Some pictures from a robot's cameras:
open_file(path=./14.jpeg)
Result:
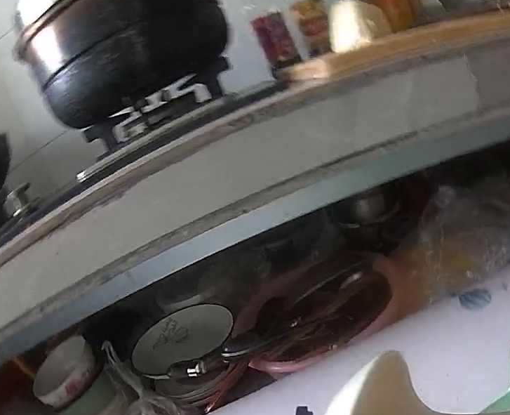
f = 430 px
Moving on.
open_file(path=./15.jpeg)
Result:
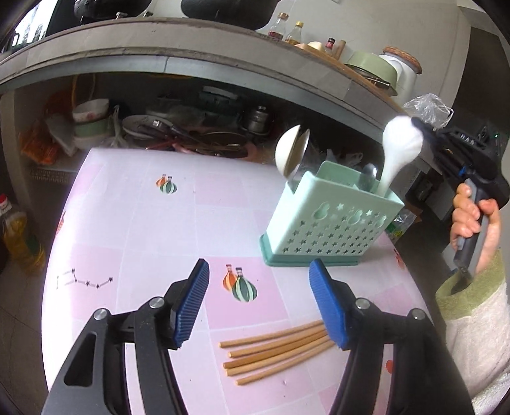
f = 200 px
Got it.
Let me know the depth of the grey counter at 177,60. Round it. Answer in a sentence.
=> The camera depth at the grey counter at 177,60 is 0.31m.
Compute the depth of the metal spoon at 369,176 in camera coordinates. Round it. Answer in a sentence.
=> The camera sees the metal spoon at 369,176 at a depth of 0.25m.
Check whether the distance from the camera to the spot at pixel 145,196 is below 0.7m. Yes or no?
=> yes
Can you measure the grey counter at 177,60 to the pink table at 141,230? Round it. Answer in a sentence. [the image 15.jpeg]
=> The estimated distance from the pink table at 141,230 to the grey counter at 177,60 is 0.33m.
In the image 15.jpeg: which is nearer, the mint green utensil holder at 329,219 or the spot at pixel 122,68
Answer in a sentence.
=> Comparing how far the mint green utensil holder at 329,219 and the spot at pixel 122,68 are from the camera, the nearer is the mint green utensil holder at 329,219.
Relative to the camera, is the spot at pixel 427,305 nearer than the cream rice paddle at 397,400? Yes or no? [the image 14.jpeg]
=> no
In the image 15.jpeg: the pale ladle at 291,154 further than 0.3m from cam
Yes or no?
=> no
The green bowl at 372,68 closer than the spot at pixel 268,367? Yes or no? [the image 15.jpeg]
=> no
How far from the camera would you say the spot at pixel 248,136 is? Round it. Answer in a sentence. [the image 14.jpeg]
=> The photo places the spot at pixel 248,136 at a depth of 0.35m.
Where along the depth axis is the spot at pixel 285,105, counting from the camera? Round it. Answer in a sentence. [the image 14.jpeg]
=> Relative to the camera, the spot at pixel 285,105 sits at a depth of 0.35m.
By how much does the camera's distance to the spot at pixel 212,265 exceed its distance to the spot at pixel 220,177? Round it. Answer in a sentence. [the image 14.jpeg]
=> Along the optical axis, the spot at pixel 212,265 lies beyond the spot at pixel 220,177 by 0.44m.
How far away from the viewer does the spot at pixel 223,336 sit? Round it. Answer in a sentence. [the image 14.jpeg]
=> The spot at pixel 223,336 sits 0.70m from the camera.
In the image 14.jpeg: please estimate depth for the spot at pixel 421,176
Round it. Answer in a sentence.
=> As far as I can tell, the spot at pixel 421,176 is 0.82m from the camera.
